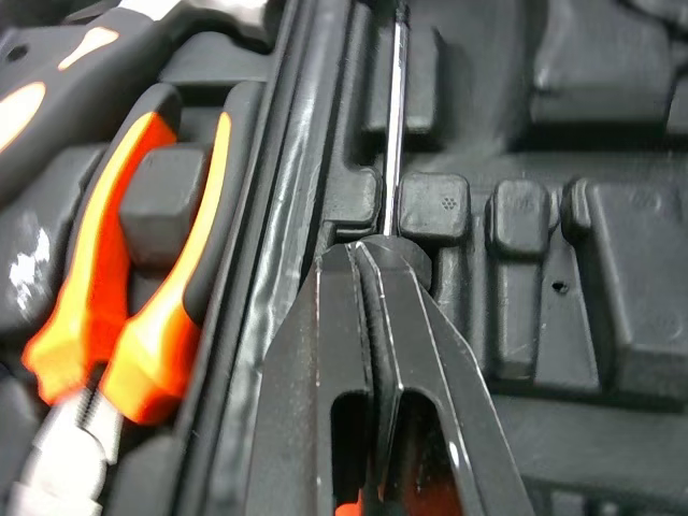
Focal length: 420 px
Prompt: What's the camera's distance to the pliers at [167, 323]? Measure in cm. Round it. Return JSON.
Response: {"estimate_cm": 10}

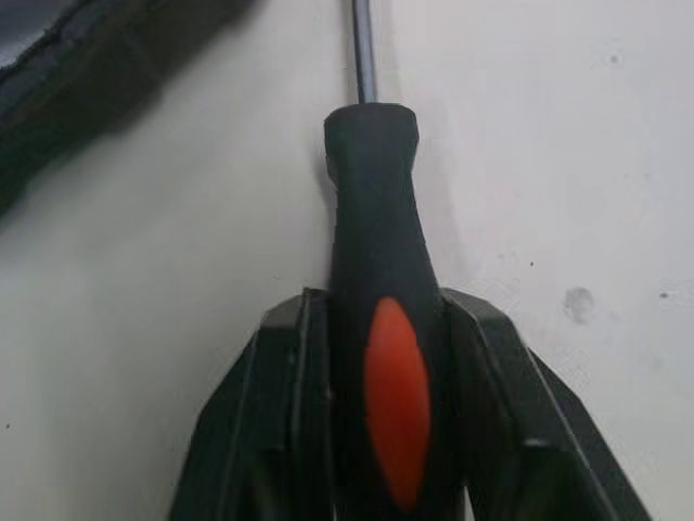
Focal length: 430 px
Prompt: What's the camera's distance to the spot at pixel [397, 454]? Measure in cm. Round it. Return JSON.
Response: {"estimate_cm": 7}

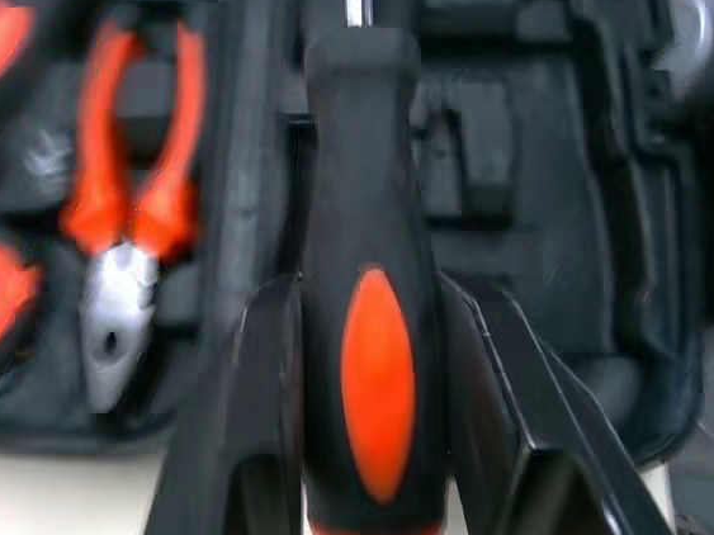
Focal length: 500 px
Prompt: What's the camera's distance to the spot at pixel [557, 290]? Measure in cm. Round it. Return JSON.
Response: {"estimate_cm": 18}

